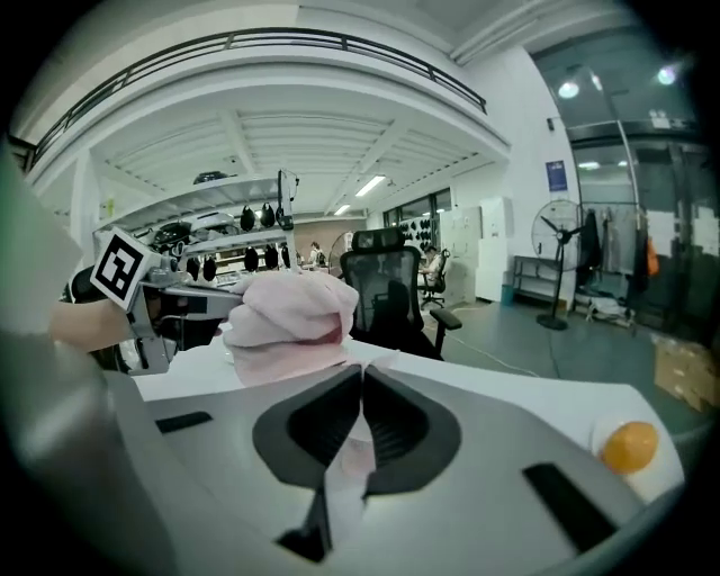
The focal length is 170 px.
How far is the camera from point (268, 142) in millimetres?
1720

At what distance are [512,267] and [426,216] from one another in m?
2.763

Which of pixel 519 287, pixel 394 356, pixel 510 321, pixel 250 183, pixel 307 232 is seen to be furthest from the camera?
pixel 307 232

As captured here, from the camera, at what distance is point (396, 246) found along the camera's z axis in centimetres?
109.7

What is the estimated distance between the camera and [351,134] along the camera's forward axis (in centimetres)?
192.6

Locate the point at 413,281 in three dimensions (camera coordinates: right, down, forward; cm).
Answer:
(33.2, -1.8, 105.8)

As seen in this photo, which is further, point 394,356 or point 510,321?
point 510,321

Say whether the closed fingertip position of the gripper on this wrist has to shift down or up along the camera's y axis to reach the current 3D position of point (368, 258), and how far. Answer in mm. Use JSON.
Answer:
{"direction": "up", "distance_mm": 229}

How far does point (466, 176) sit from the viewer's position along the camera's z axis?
273.4 cm

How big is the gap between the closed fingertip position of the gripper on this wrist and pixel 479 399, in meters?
0.273

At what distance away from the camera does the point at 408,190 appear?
4332 mm

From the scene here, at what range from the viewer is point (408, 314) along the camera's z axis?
1055 millimetres

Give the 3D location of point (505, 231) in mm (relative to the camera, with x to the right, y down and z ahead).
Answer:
(2221, -823, 2087)

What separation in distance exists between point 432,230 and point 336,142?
10.487ft

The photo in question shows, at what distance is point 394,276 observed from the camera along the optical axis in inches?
42.62

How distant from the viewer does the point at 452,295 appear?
122.52 inches

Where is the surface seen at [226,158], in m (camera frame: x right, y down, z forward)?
(-1.992, -1.873, 1.757)

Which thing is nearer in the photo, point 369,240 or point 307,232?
point 369,240

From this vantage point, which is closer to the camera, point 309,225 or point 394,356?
point 394,356

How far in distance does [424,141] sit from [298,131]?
189.6 centimetres

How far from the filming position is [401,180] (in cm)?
386.3

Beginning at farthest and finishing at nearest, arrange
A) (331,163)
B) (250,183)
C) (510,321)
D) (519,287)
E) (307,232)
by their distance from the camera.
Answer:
(307,232) → (331,163) → (519,287) → (510,321) → (250,183)

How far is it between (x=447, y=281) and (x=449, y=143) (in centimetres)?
253.8

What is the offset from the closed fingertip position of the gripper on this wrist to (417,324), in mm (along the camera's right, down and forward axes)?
(371, 205, 943)

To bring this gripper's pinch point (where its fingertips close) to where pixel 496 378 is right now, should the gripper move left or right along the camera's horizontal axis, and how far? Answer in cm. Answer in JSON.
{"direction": "right", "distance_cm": 26.6}

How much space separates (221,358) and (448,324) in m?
0.845

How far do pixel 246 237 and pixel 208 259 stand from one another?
2.874 feet
